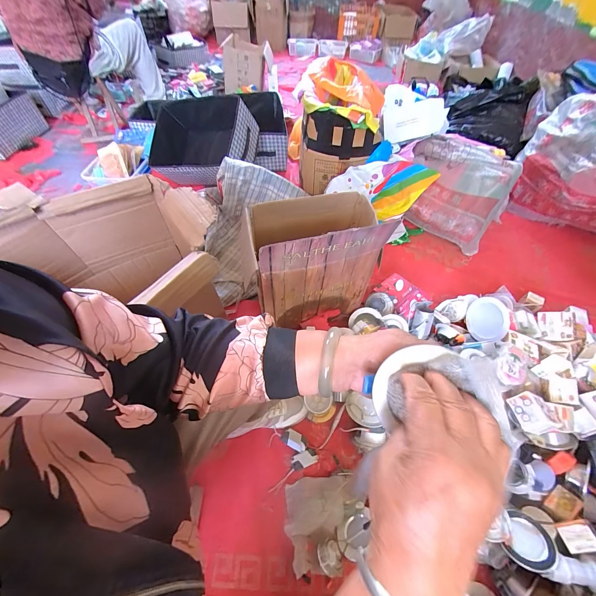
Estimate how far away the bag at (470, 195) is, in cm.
111.7
